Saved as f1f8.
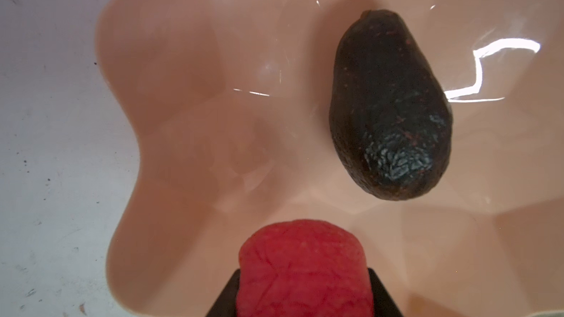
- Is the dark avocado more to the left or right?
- Right
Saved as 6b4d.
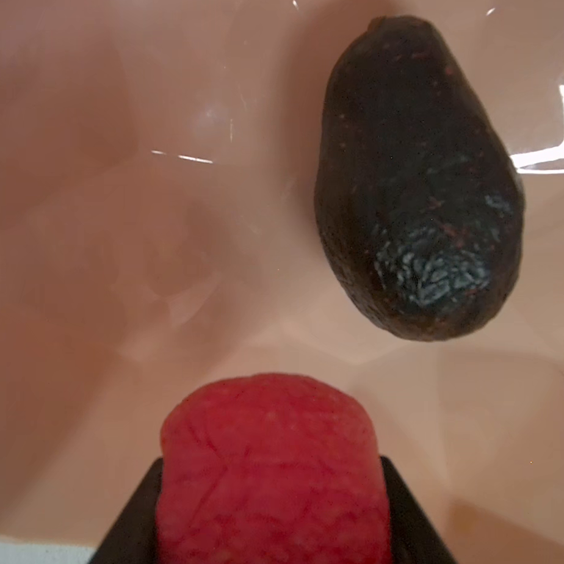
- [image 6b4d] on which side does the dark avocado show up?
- Right
